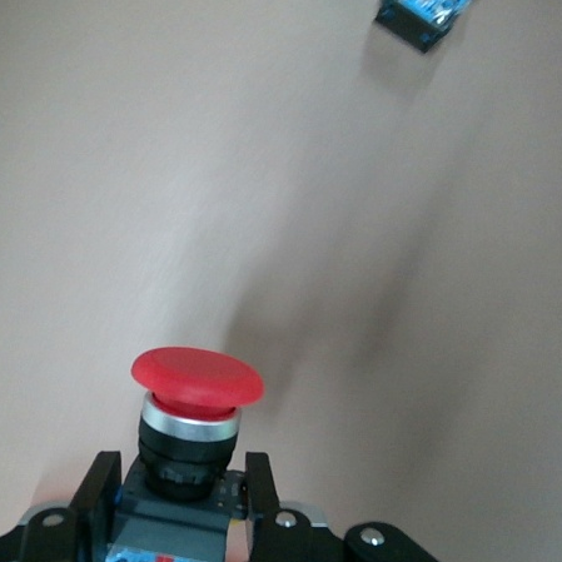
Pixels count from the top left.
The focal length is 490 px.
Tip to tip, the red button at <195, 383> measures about 1.5 inches.
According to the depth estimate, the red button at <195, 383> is 5.1 inches from the camera.
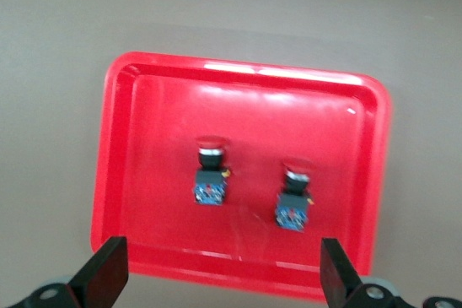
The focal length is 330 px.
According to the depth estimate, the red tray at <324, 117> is 15.4 inches from the camera.
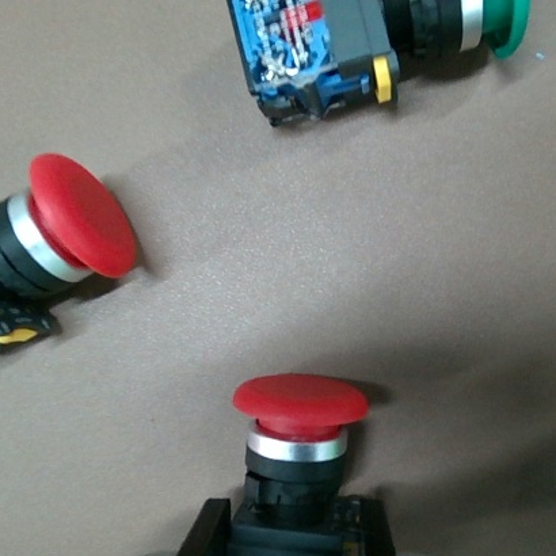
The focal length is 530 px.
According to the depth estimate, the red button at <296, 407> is 5.6 inches from the camera.
